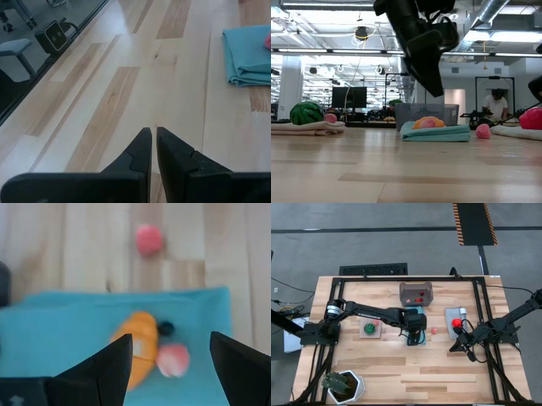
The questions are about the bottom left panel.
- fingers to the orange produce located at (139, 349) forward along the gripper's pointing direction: 3cm
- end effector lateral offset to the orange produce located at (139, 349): left 2cm
